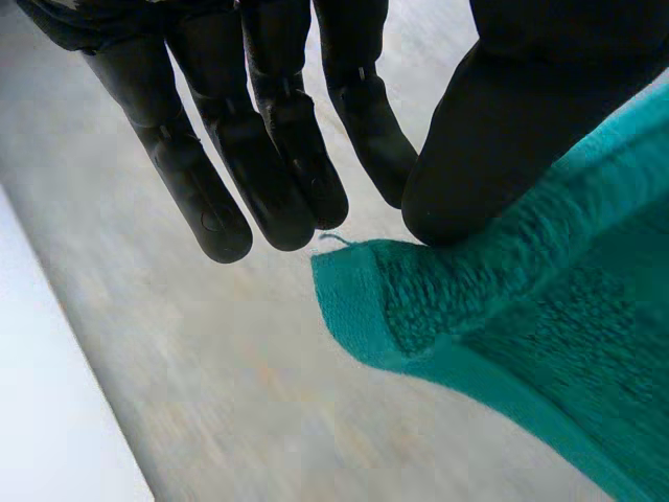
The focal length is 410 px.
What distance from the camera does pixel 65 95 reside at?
861mm

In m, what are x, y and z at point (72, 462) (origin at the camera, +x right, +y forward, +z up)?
(-0.339, 0.525, -0.269)

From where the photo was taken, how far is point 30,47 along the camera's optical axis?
0.942m

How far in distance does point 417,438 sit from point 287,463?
0.570 ft

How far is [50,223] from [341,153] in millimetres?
560

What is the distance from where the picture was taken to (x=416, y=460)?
20.00 inches

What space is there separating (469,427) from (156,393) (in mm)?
448

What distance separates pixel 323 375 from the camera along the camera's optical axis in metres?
0.566

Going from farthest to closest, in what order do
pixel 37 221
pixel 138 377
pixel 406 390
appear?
pixel 37 221 > pixel 138 377 > pixel 406 390

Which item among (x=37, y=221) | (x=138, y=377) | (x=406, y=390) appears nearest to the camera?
(x=406, y=390)

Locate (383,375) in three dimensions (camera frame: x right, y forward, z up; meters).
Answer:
(0.063, 0.548, -0.162)

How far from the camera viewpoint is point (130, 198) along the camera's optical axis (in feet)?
2.428

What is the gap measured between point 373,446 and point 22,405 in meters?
0.456

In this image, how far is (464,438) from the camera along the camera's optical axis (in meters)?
0.504

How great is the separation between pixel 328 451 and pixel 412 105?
0.540 metres

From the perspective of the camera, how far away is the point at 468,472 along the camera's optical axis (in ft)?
1.612

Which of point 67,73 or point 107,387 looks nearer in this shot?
point 107,387

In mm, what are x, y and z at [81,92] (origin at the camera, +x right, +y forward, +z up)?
(-535, 855, 341)

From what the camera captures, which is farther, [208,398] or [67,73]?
[67,73]

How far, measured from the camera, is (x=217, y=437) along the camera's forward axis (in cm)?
57.1

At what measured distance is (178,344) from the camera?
2.065 ft

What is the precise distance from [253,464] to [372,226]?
1.220 feet
